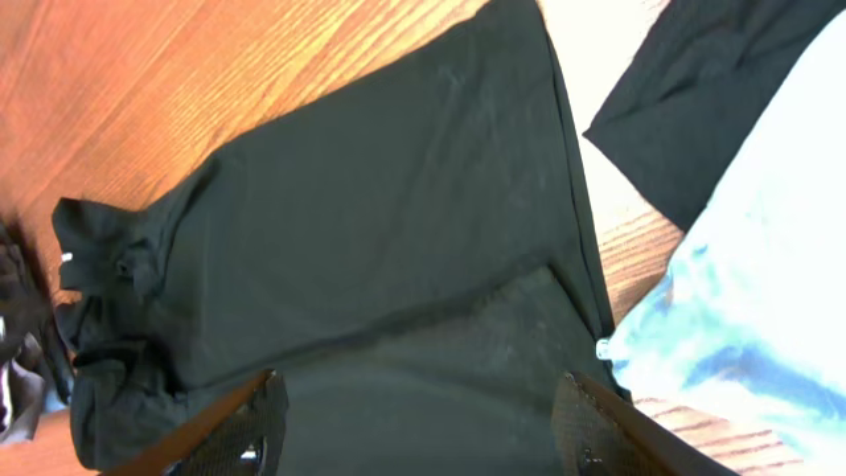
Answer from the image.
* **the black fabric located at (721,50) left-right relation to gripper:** Right.
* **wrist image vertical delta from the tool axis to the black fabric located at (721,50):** Up by 6.8 centimetres.
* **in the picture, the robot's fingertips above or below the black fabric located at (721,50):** Below.
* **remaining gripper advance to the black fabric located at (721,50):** 14.5 centimetres.
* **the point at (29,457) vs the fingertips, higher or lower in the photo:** Lower.
